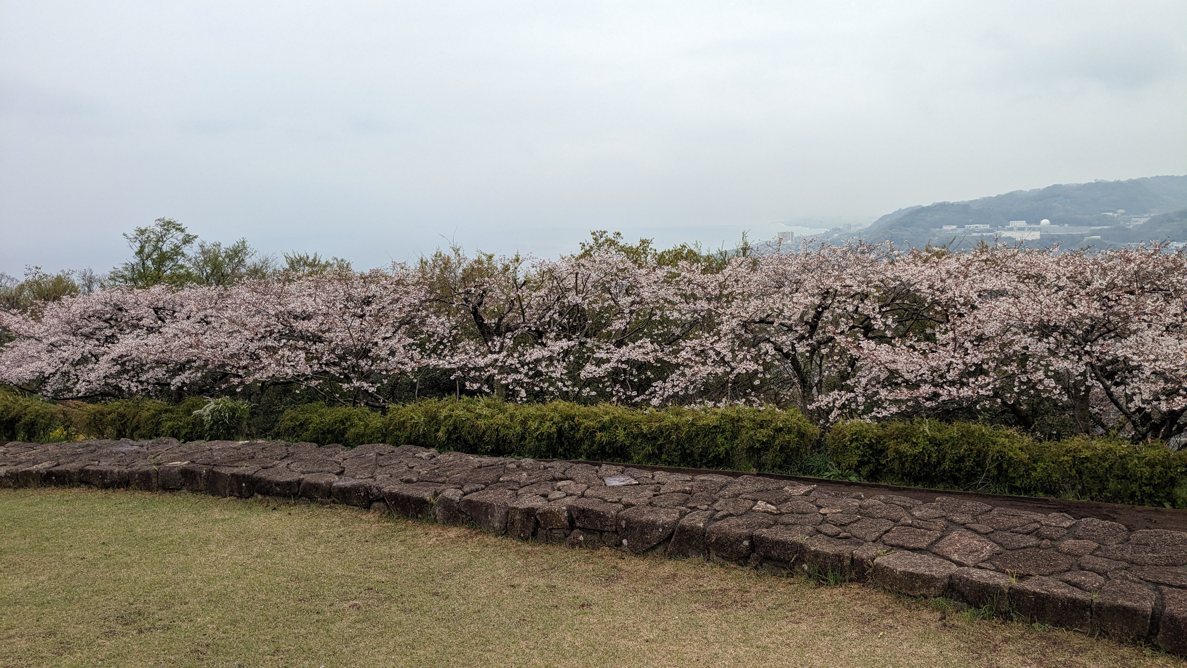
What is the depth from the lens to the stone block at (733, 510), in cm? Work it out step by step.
Edges: (714, 509), (752, 501)
Real size across the line of sight: about 30.7 cm
Apparent size = sqrt((752 - 714)^2 + (509 - 501)^2) = 39 px
Focal length: about 630 px
Depth = focal length * real size / apparent size = 630 * 30.7 / 39 = 495.9 cm
